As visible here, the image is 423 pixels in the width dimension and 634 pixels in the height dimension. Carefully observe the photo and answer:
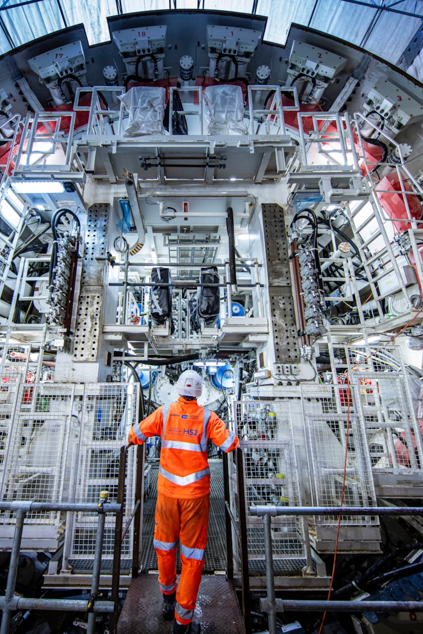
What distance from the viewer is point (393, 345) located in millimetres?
5988

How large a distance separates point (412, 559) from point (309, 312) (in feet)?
11.6

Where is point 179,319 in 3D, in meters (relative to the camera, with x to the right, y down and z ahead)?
(-0.73, 0.06, 7.15)

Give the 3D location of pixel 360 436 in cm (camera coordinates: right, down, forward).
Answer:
(190, 156, 456)

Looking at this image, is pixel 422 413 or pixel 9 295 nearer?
pixel 422 413

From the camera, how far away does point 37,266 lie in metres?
7.43

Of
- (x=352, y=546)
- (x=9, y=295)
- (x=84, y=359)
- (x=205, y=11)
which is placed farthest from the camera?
(x=9, y=295)

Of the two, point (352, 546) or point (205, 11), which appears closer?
point (352, 546)

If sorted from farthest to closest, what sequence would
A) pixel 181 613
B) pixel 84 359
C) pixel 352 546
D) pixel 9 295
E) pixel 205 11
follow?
1. pixel 9 295
2. pixel 205 11
3. pixel 84 359
4. pixel 352 546
5. pixel 181 613

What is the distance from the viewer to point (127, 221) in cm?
629

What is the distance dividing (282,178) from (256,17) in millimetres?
2878

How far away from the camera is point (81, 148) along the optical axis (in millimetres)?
5159

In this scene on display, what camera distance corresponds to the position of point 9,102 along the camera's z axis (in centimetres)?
587

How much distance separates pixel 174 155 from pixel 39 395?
173 inches

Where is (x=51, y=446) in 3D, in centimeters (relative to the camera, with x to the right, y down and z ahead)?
(-213, 172, 422)

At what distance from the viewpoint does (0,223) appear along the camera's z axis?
6744mm

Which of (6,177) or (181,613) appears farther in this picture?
(6,177)

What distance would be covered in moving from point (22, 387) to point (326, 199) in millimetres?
5333

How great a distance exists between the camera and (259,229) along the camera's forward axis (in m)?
6.08

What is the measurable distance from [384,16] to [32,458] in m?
11.4

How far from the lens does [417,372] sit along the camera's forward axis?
6483mm

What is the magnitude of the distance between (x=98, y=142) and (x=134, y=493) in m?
4.91

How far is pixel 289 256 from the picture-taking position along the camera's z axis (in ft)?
18.7
